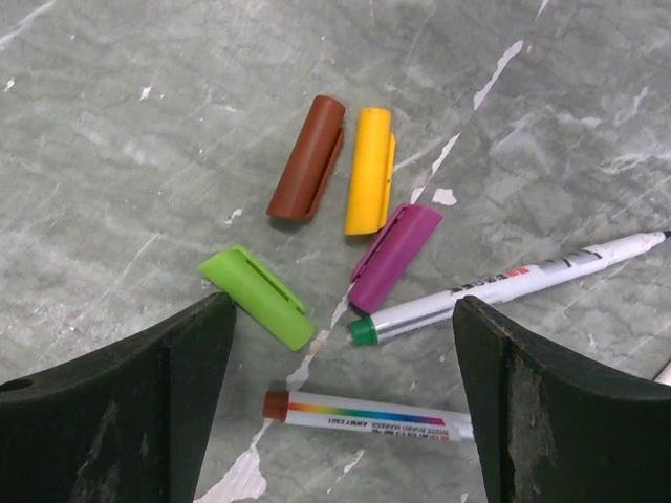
Operator: Give me the depth of the point at (307, 21). In m, please.
Robot: 0.151 meters
Operator: what is distance of the point at (469, 104) to the camera
In m, please.
Robot: 0.161 meters
Operator: Relative to the camera, is the point at (537, 169) farther off than the point at (110, 376)?
Robot: Yes
Operator: For the point at (627, 134) and the point at (9, 63), whose distance to the camera is larger?
Robot: The point at (627, 134)
Operator: Looking at this photo, what's the depth of the point at (543, 69) in m?
Robot: 0.164 meters
